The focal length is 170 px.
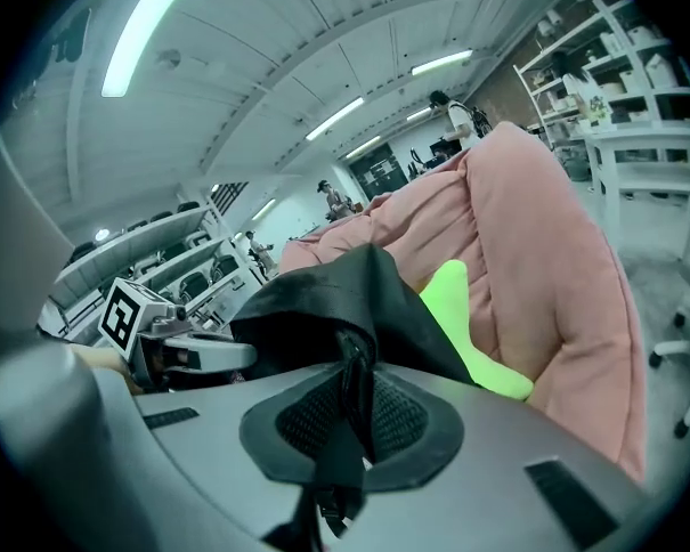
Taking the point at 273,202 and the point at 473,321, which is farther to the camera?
the point at 273,202

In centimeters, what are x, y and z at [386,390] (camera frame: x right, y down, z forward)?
(2.1, 6.0, 7.9)

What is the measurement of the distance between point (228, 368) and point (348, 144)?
603.5 cm

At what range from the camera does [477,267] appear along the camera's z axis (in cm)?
24.6

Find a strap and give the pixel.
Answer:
(349, 427)

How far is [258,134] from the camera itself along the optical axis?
227.1 centimetres

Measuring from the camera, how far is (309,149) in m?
3.747

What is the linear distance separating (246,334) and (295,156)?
450.0 cm

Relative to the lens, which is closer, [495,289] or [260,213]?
[495,289]

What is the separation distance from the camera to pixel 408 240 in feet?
0.975

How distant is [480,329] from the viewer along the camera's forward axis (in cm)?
23.5

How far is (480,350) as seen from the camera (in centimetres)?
23.1

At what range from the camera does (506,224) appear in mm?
179

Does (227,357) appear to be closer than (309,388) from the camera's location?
No

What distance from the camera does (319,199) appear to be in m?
4.450

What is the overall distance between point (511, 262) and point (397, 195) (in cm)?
23.9

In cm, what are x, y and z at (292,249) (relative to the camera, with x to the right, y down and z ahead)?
(-15.8, -8.0, 50.5)

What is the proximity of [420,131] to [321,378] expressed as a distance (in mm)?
6895
